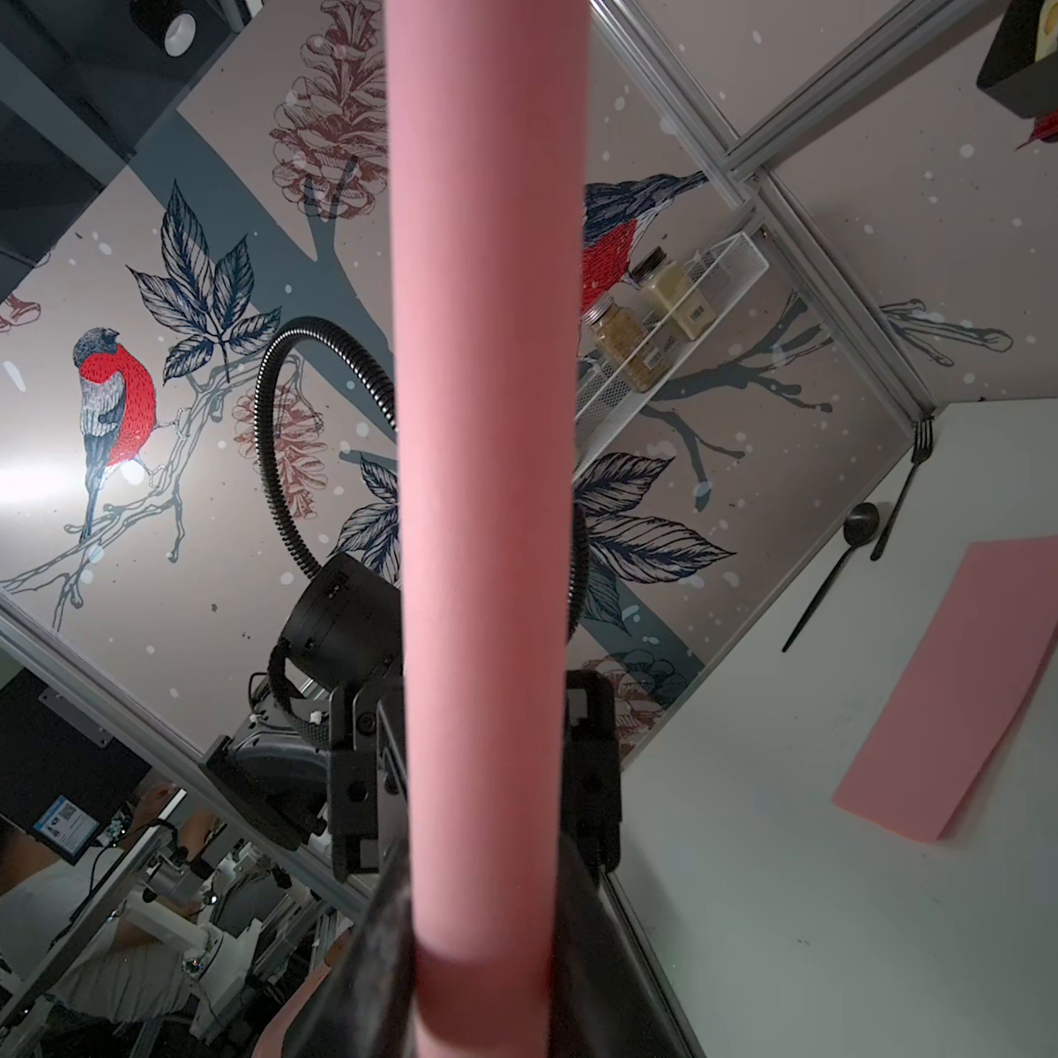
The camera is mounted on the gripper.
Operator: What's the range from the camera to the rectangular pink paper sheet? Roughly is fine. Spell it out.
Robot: Fifty-two centimetres.
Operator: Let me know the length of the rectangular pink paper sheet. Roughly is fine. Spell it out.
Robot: Thirty centimetres.
